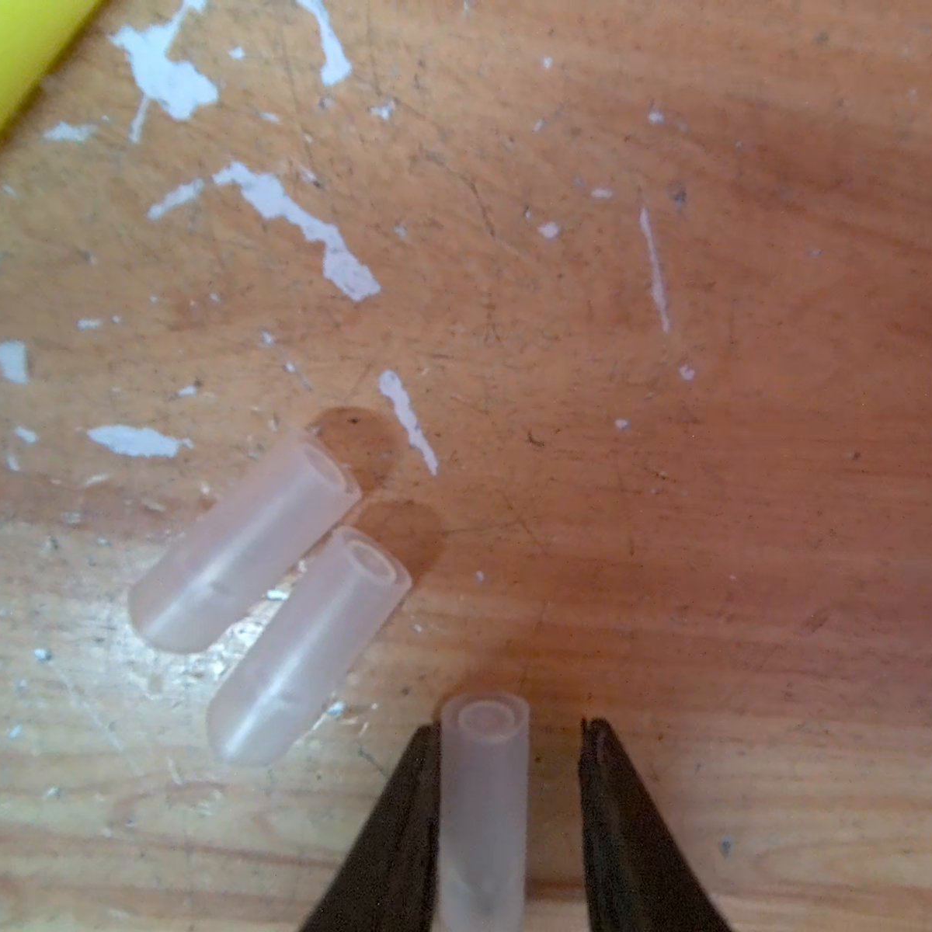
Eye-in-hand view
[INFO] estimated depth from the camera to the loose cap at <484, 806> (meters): 0.089
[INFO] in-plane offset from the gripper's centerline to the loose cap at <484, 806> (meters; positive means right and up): -0.004, -0.003
